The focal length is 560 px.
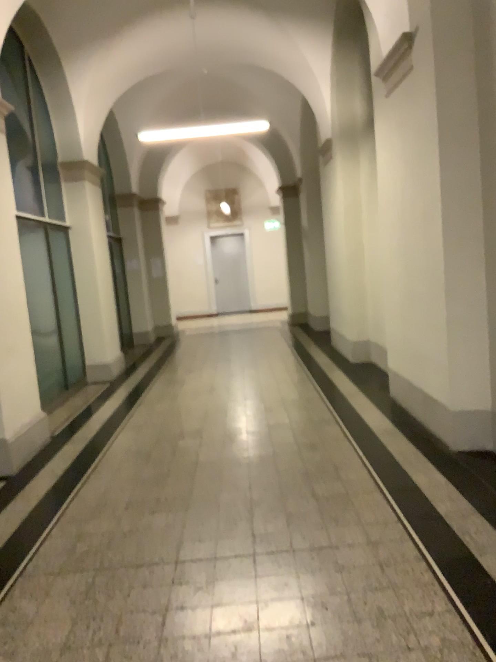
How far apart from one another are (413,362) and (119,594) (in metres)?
3.08

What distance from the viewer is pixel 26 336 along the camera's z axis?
4836 mm

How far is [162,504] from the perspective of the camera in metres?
3.55

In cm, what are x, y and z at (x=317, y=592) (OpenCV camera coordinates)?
(32, 119, 248)

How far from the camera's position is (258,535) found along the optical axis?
9.93 ft

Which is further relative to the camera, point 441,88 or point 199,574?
point 441,88

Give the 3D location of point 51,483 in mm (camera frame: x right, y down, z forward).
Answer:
(-1428, 1168, 4070)

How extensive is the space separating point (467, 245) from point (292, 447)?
1983mm

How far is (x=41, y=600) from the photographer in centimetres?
261

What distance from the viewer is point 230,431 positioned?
4.90 meters

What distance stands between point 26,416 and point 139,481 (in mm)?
1389

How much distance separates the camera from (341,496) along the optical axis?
3.41 meters

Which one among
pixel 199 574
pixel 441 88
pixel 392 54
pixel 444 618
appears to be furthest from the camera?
pixel 392 54

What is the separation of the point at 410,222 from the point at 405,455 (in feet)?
6.00

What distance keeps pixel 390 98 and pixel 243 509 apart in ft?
11.7

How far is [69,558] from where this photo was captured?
9.78 feet

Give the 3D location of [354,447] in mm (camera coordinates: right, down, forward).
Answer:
(819, 945, 4258)

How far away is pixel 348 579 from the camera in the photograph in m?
2.55

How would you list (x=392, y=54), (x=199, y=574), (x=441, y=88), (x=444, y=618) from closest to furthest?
1. (x=444, y=618)
2. (x=199, y=574)
3. (x=441, y=88)
4. (x=392, y=54)

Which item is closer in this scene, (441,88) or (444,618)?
(444,618)

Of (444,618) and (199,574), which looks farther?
(199,574)

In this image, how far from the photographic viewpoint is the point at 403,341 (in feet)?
16.2

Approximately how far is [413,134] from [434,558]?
300cm
